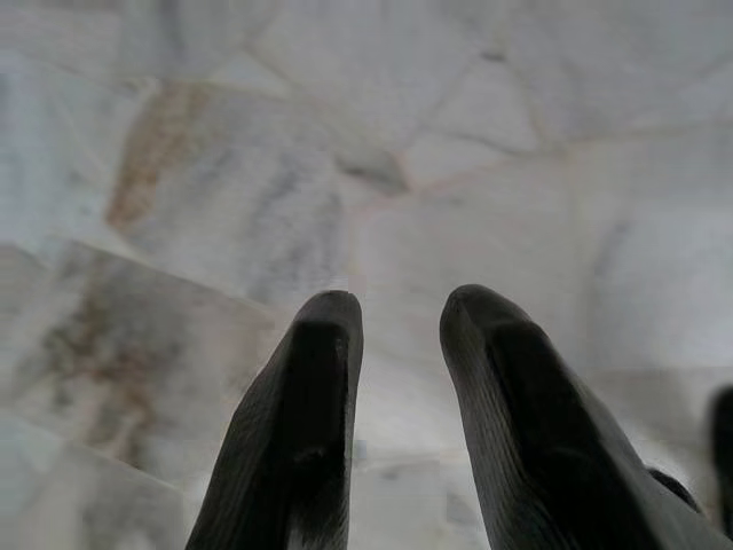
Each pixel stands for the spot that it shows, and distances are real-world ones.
Compute the norm of the vector from the spot at pixel [576, 288] to the spot at pixel [253, 389].

25.6 inches

How far away does the spot at pixel [253, 389] sit from the point where this was shot?

3.1 inches

Which sits closer to the camera, the spot at pixel [448, 191] or the spot at pixel [144, 323], in this frame?

the spot at pixel [448, 191]

How far is the spot at pixel [304, 281] to the spot at pixel [391, 455]?

11.7 inches

Could you check if the spot at pixel [415, 531] is closer to the camera than 50 inches? True or false?

true

What distance is the spot at pixel [391, 455] from the camera at?

27.3 inches

The spot at pixel [415, 531] from the spot at pixel [144, 323], distance?

22.4 inches

Range to the spot at pixel [304, 281]?

29.7 inches

